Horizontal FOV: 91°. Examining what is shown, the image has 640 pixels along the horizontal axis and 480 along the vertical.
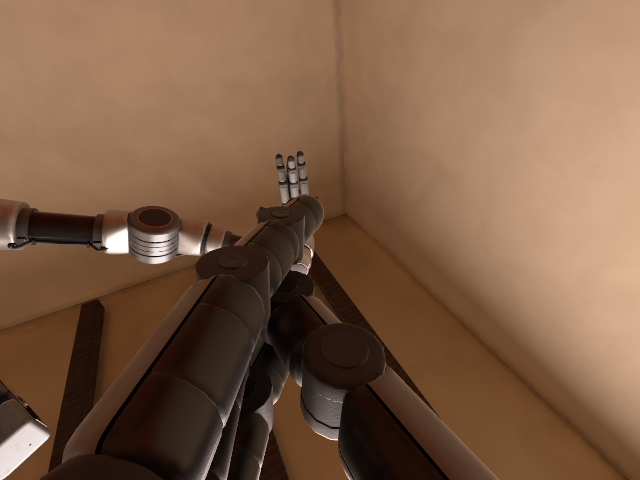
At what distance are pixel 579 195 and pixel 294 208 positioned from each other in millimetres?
1467

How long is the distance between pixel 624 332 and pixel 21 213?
186.3 centimetres

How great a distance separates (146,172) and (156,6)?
1012mm

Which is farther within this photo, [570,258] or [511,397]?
[511,397]

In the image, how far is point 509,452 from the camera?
1495mm

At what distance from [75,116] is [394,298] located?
238.1cm

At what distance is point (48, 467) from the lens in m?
1.618

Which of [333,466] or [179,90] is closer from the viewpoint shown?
[333,466]

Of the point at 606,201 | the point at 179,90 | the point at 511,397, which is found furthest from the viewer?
the point at 179,90

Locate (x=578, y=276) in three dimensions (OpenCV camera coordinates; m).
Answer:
(1.058, 0.149, 1.290)

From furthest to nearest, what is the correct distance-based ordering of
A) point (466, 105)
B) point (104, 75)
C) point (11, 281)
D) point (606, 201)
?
point (11, 281)
point (104, 75)
point (466, 105)
point (606, 201)

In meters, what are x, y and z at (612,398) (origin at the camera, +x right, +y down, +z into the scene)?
(1.232, 0.667, 1.327)

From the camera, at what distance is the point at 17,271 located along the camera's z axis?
223.2 centimetres

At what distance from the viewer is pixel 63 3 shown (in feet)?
5.431

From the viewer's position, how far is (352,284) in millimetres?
2450

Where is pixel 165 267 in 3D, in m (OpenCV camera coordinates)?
(-1.328, 0.236, 2.708)

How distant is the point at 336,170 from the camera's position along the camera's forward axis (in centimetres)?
293.5

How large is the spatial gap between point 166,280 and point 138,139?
3.819 feet

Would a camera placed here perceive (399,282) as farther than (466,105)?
Yes

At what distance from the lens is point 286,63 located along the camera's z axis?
2.269 metres

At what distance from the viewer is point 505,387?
1.733 meters

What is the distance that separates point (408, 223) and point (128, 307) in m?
2.243

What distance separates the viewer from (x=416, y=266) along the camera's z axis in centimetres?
237.6
